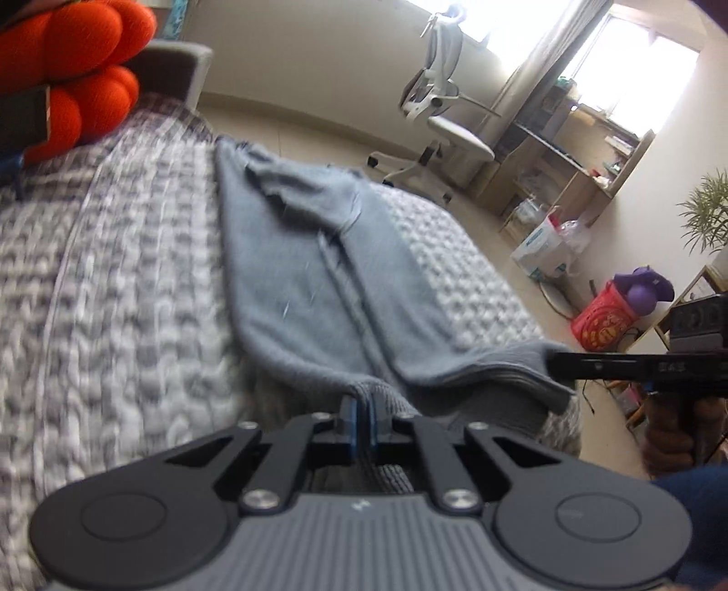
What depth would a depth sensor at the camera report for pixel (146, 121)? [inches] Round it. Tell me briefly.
Pixel (146, 121) appears at a camera distance of 17 inches.
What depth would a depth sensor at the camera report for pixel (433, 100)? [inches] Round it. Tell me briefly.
Pixel (433, 100) appears at a camera distance of 50 inches.
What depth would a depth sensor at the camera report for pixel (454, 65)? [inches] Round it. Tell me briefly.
Pixel (454, 65) appears at a camera distance of 47 inches.
